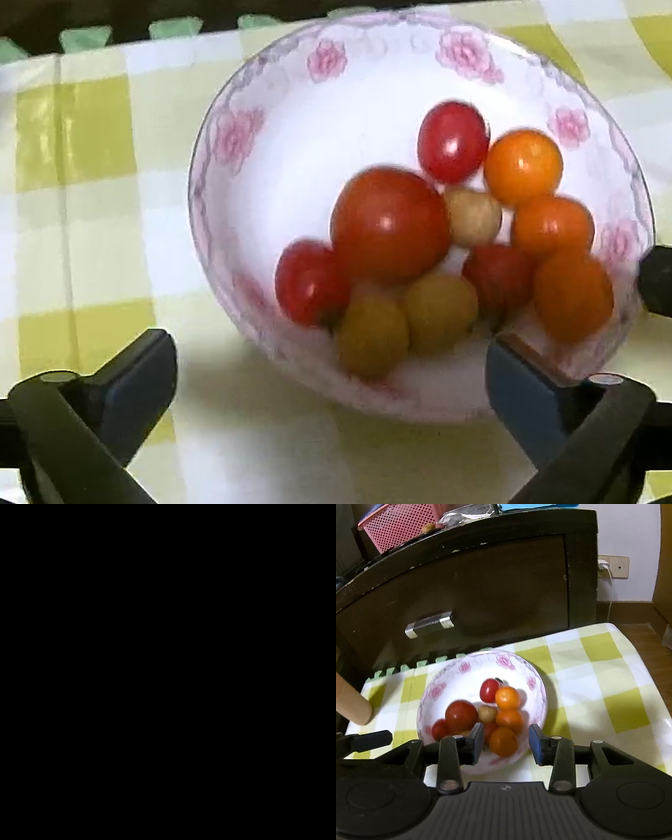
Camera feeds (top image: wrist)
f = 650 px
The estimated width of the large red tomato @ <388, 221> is 4.3 centimetres.
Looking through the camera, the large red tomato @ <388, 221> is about 22.4 centimetres away.
